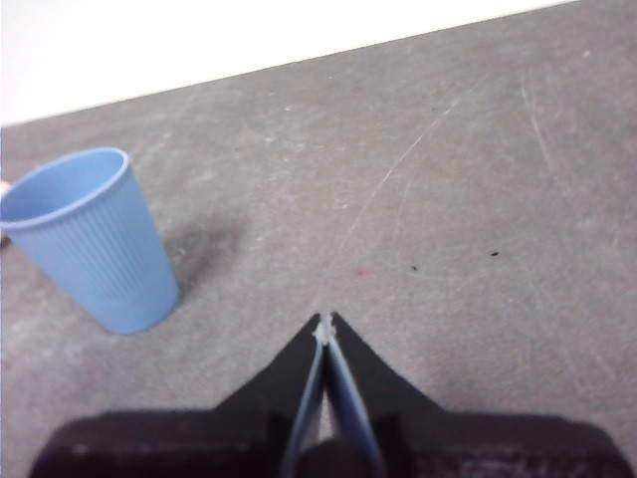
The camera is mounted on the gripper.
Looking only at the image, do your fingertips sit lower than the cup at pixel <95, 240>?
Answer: Yes.
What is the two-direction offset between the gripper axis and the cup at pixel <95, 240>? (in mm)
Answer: Shift 132 mm to the left and 22 mm down.
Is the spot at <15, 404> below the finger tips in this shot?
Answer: Yes.
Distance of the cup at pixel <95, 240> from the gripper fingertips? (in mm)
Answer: Looks like 183 mm.
